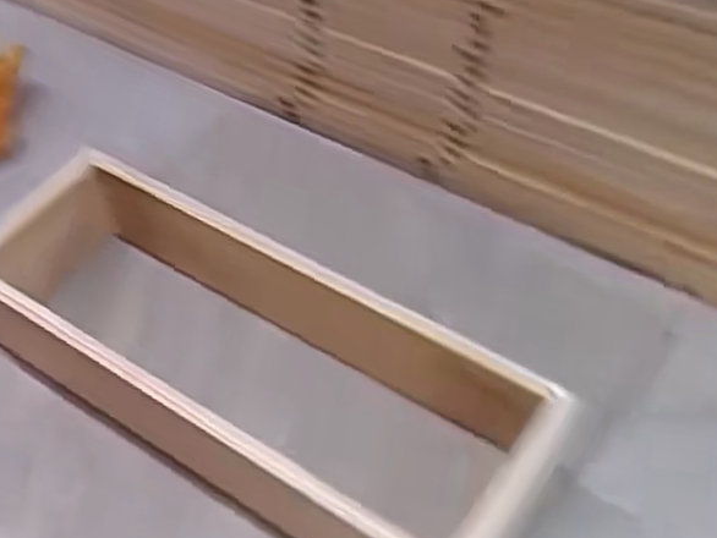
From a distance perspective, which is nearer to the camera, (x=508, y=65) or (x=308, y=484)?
(x=308, y=484)

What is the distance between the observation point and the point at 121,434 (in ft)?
1.495

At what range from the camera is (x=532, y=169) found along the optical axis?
519 millimetres

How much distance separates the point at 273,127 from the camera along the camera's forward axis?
2.039 feet

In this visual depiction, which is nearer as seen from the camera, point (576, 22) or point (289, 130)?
point (576, 22)

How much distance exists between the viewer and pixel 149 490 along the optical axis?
43.5cm

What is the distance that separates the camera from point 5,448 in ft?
1.489

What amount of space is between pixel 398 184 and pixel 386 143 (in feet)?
0.094

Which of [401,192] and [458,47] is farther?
[401,192]

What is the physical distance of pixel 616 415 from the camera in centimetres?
47.1

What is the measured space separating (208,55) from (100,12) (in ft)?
0.306

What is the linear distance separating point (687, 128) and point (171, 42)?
0.338 m

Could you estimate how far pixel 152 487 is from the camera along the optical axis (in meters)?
0.437

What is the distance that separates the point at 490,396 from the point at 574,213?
148 mm

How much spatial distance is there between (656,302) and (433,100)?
160 millimetres

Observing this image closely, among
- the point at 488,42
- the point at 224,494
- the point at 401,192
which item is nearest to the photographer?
the point at 224,494

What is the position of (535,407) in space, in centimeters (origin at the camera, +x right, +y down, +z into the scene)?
(7.4, 5.9, 40.2)

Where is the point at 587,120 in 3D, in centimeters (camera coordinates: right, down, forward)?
(11.1, -7.2, 47.7)

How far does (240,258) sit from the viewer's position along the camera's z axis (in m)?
0.471

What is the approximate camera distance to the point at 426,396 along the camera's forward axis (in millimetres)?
449

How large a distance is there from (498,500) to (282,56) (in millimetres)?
303

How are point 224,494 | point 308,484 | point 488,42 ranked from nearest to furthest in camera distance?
point 308,484 → point 224,494 → point 488,42

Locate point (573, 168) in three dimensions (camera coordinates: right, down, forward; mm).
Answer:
(111, -52, 505)
